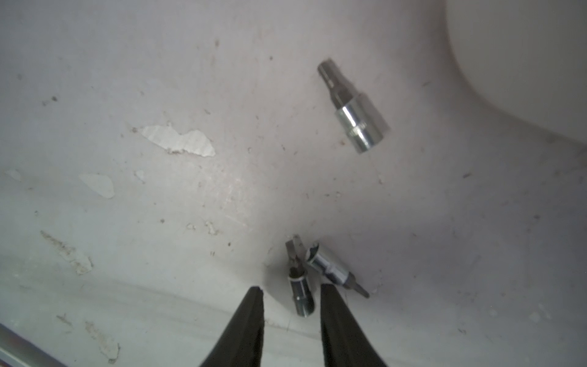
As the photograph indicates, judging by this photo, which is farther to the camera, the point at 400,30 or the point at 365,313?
the point at 365,313

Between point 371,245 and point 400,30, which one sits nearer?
point 400,30

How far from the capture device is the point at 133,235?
0.345 feet

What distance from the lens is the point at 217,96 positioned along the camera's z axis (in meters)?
0.085

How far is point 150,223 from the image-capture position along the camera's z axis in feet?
0.337

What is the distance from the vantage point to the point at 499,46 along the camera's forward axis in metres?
0.070

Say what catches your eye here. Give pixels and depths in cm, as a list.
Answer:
- bench (127, 207): 10.1 cm

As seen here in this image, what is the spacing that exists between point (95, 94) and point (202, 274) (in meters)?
0.092

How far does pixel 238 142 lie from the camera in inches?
3.50

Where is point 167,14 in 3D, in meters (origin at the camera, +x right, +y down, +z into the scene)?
(-0.047, -0.059, 0.079)

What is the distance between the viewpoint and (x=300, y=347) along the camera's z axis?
0.371 ft

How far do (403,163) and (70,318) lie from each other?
201 millimetres

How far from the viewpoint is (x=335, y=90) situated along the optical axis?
0.074 metres

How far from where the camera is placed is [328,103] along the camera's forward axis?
0.082 m

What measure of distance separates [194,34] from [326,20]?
0.051 metres

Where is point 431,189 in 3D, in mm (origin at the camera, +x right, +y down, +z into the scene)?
(60, 4, 87)

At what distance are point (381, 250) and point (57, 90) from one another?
16.0 cm

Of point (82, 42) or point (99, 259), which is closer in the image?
point (82, 42)
